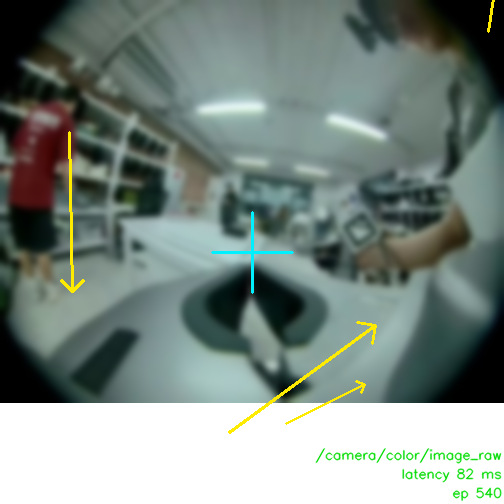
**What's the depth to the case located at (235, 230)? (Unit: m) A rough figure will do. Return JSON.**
{"estimate_m": 0.7}

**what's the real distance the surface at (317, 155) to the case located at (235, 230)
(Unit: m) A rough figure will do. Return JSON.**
{"estimate_m": 3.8}

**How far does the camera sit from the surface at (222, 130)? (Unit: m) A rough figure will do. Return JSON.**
{"estimate_m": 3.0}

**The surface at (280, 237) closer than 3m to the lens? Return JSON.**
{"estimate": false}

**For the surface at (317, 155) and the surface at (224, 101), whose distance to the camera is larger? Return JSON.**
{"estimate": "surface at (317, 155)"}

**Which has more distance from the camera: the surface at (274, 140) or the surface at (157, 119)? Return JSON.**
{"estimate": "surface at (274, 140)"}

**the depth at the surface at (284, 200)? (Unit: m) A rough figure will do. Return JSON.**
{"estimate_m": 4.9}

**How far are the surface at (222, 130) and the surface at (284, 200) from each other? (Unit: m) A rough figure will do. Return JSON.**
{"estimate_m": 3.5}

